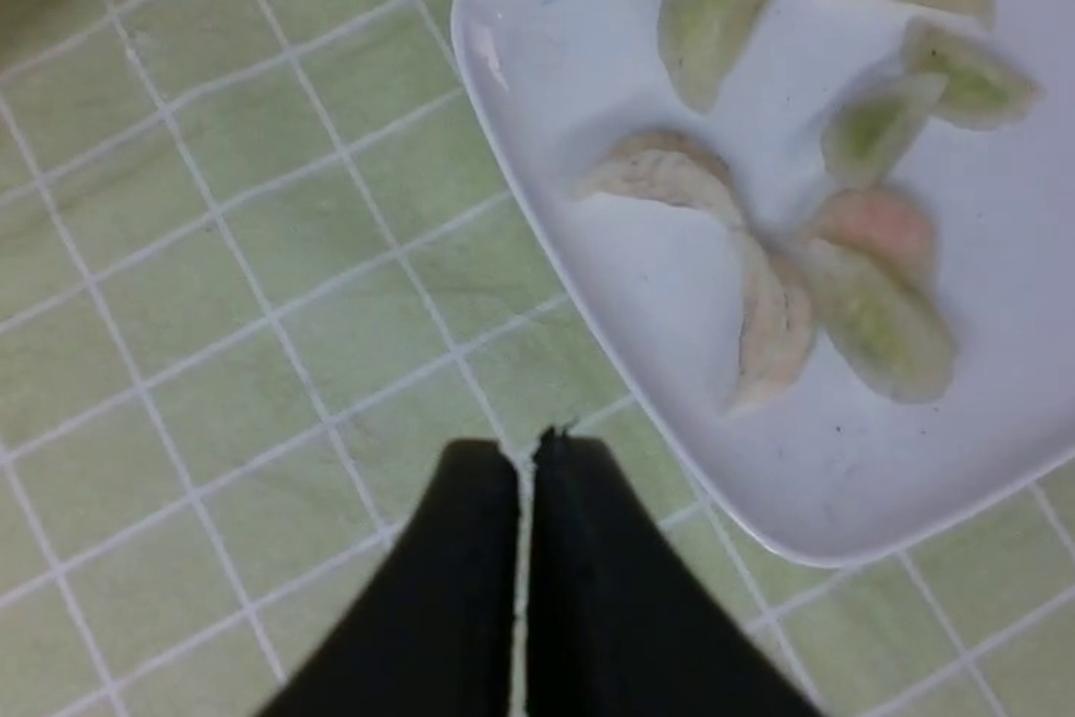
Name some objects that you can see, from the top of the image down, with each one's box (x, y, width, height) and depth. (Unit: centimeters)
1. white dumpling: [900, 21, 141, 109], 44.4 cm
2. white dumpling: [822, 74, 124, 116], 43.6 cm
3. white dumpling: [579, 130, 166, 98], 42.8 cm
4. white dumpling: [730, 230, 87, 180], 42.9 cm
5. white dumpling: [803, 240, 155, 164], 41.4 cm

